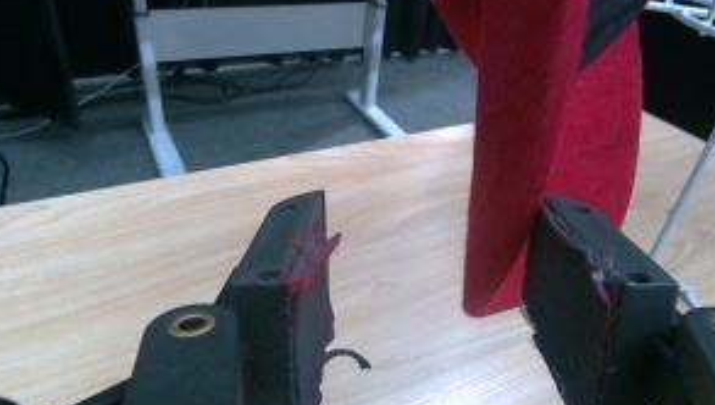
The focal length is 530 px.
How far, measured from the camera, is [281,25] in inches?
66.16

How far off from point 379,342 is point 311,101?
1.827 metres

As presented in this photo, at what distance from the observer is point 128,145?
5.523 ft

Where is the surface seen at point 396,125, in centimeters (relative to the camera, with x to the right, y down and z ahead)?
(14.3, -27.7, 192.6)

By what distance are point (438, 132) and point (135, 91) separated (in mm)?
1715

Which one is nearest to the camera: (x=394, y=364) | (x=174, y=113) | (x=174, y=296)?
(x=394, y=364)

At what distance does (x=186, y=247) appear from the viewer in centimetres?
38.5

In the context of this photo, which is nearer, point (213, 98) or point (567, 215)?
point (567, 215)

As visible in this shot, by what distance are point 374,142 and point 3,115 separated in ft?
5.555

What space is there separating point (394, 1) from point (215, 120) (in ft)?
3.373

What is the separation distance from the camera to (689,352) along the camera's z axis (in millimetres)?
63

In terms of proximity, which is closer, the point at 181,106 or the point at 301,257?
the point at 301,257

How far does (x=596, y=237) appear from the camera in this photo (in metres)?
0.084

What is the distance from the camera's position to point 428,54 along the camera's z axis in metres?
2.675

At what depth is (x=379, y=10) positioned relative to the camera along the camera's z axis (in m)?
1.715

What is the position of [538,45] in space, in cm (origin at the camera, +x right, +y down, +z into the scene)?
(2.9, -2.5, 8.3)

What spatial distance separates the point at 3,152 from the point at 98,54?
545mm

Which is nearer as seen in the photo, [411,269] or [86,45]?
[411,269]

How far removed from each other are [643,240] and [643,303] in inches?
16.65

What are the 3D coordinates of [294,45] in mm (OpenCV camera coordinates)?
(-202, -506, 1734)

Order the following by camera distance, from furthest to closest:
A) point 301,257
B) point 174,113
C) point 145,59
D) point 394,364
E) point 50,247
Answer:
point 174,113 > point 145,59 > point 50,247 > point 394,364 > point 301,257

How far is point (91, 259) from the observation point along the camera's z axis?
0.366 m

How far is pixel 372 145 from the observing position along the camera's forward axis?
1.770 ft
